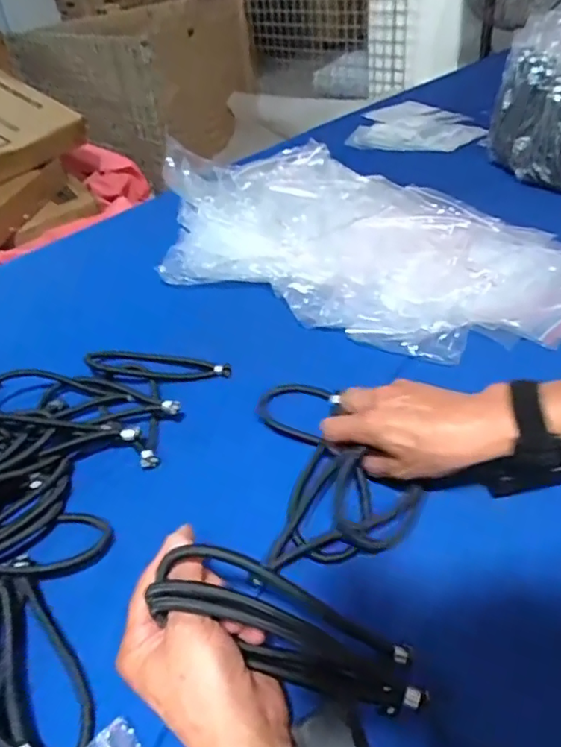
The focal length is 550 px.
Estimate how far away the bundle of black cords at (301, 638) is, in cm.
33.6
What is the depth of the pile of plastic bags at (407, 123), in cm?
124.7
